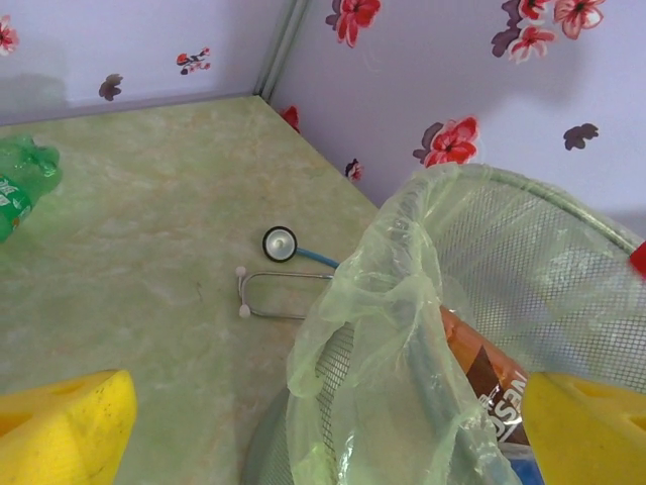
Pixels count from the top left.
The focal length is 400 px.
> If detections are sorted by top-left-origin y in ascending order, which comes first, the bottle at (x=30, y=172) or the stethoscope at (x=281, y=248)?
the bottle
> Measured horizontally, which is nearer the left border of the photo: the bottle at (x=30, y=172) or the stethoscope?
the bottle
> Suppose a toss meant for the bottle at (x=30, y=172) hit the stethoscope instead. Did it go wide to the left or right of the target, as seen by the camera?
right
